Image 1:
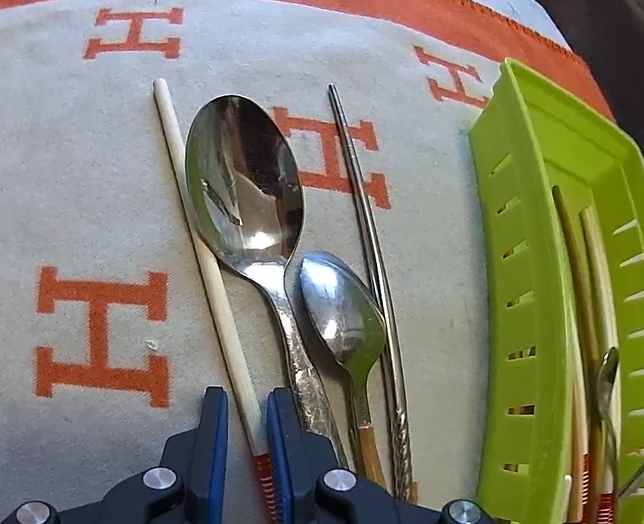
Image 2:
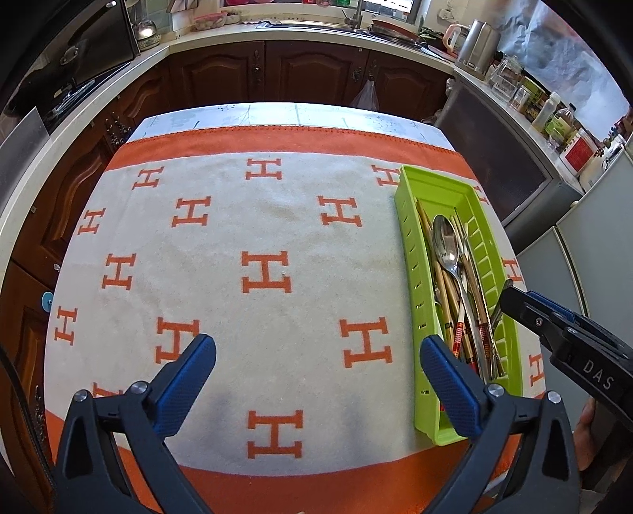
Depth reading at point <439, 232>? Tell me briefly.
242 mm.
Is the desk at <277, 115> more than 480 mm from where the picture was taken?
no
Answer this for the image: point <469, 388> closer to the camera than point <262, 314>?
yes
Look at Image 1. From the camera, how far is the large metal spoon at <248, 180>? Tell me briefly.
That's 129 mm.
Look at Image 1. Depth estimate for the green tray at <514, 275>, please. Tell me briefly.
About 151 mm.
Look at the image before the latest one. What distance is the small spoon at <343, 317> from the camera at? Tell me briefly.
It's 137 mm away.
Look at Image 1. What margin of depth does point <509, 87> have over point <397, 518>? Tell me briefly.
By about 91 mm.
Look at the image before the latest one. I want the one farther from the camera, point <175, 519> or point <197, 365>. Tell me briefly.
point <197, 365>
